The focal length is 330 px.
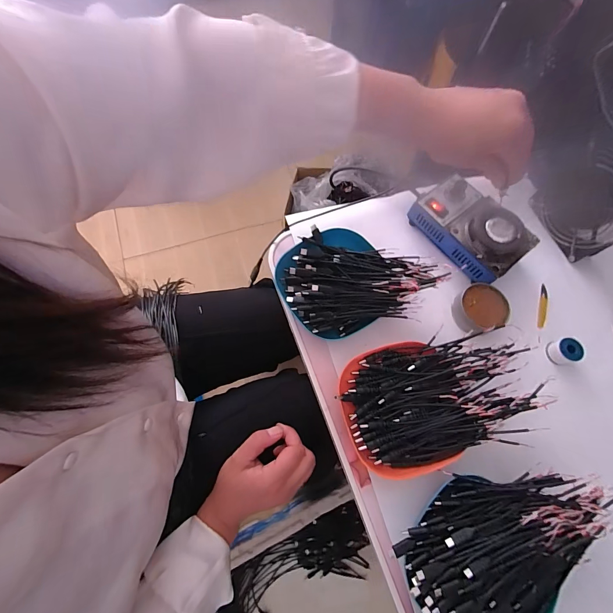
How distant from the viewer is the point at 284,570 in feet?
2.38

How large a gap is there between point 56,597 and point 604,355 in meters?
0.60

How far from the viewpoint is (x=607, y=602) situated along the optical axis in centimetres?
33.1

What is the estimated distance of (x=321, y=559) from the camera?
2.356 feet

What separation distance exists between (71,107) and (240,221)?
2.888ft

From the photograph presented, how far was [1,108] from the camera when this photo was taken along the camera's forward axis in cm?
18.0

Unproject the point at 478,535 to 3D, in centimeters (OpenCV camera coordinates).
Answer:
(16.5, 22.0, 31.4)

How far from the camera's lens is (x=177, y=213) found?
99.9 centimetres

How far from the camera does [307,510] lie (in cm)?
65.4

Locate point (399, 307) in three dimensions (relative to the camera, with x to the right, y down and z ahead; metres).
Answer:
(0.113, 0.001, 0.397)

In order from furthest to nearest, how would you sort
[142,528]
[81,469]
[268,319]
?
[268,319] → [142,528] → [81,469]

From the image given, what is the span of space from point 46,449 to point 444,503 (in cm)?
34.7

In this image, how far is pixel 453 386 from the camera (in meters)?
0.37

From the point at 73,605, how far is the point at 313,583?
697mm

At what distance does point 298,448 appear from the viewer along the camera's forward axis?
369 mm

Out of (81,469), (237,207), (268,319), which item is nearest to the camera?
(81,469)

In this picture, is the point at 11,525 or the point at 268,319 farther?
the point at 268,319

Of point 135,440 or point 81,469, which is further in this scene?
point 135,440

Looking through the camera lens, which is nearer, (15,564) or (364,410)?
(15,564)

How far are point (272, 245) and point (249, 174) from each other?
0.14m

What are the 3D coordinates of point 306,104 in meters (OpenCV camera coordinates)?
(0.000, -0.173, 0.282)

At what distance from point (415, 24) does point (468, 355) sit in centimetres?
94.0

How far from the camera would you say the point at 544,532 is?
1.029 ft
